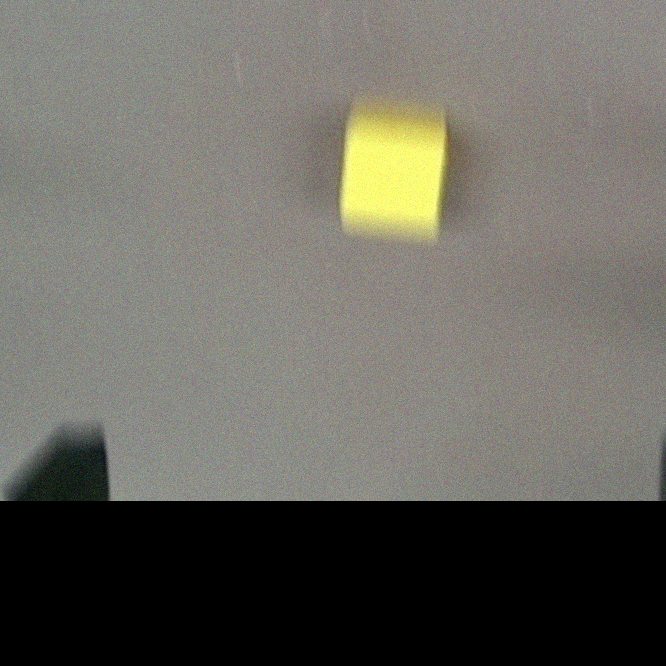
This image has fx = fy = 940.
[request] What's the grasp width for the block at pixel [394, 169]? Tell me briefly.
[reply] Around 54mm, I'd say.
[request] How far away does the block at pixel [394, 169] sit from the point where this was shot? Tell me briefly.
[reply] 480mm from the camera.
